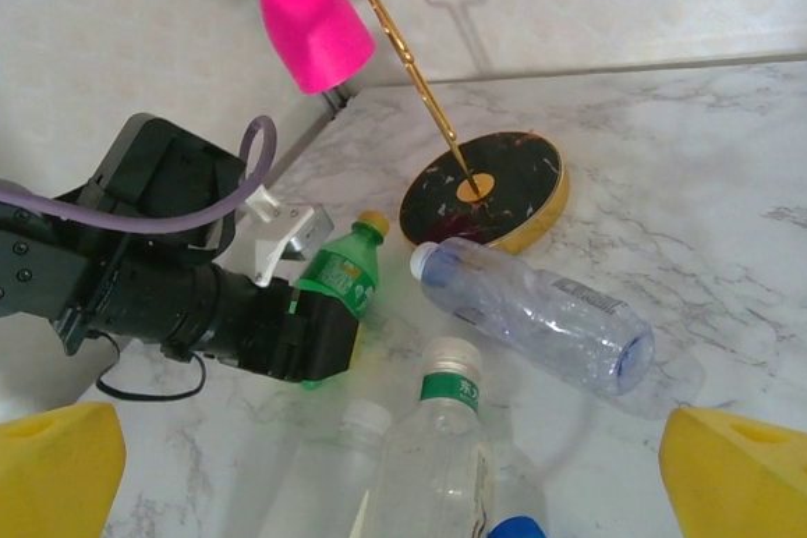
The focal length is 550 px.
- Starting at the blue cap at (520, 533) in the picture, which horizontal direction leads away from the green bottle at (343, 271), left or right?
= right
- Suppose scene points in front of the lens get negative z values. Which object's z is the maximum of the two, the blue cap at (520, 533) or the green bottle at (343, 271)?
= the blue cap
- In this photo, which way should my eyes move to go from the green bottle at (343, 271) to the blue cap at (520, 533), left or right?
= right
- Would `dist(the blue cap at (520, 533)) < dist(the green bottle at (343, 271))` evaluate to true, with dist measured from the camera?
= yes
